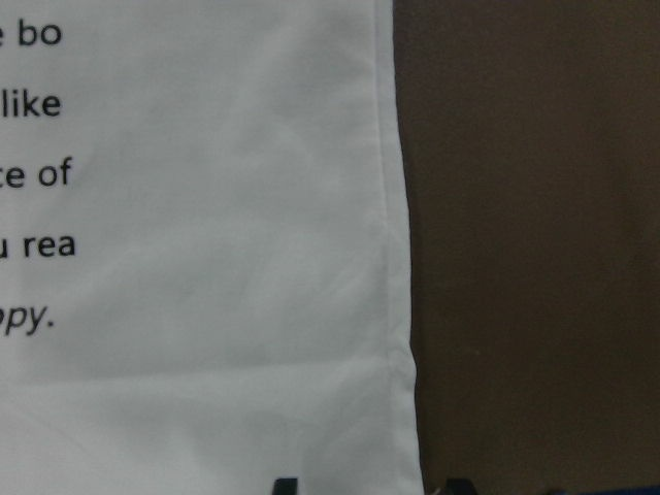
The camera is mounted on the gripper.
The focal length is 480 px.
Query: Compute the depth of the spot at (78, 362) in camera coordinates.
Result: Around 14.9 cm.
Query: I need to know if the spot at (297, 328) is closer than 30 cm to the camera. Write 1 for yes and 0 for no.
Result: 1
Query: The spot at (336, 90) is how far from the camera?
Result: Around 15.1 cm.
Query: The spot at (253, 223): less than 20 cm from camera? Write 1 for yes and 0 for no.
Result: 1
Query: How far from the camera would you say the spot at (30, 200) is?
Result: Around 14.9 cm.
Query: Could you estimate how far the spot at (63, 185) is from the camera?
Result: Around 14.9 cm.
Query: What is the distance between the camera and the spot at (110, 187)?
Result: Around 14.9 cm.
